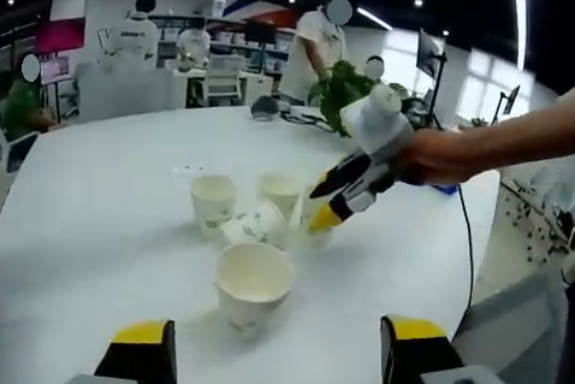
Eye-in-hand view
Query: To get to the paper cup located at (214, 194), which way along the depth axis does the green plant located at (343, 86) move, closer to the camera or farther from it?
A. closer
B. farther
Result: A
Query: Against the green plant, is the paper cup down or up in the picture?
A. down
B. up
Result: A
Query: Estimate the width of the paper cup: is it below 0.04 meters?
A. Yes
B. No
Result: B
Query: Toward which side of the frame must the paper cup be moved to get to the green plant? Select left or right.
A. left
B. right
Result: B
